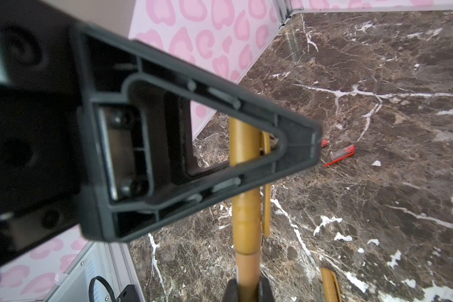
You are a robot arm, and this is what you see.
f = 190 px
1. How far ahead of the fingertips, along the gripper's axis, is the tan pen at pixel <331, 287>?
Roughly 3.1 inches.
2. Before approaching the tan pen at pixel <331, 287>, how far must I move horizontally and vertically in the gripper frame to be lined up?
4.2 inches to the right; 5.3 inches down.
